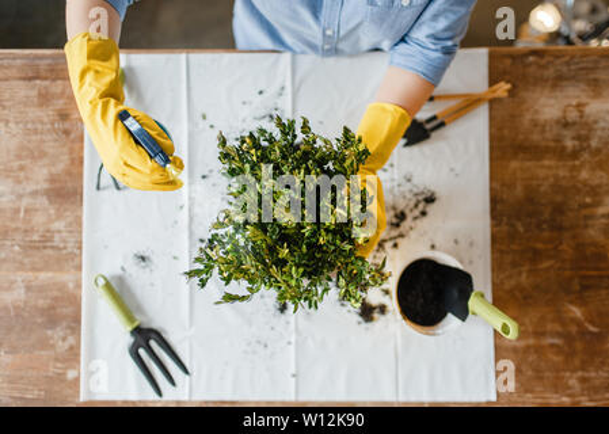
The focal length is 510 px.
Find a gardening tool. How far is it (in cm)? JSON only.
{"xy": [140, 337], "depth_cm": 108.8}
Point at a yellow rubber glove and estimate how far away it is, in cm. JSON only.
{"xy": [105, 115], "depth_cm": 97.6}
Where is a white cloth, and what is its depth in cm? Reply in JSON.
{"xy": [259, 327], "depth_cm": 110.8}
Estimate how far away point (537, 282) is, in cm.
112.2
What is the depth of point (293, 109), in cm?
113.9
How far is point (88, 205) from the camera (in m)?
1.11
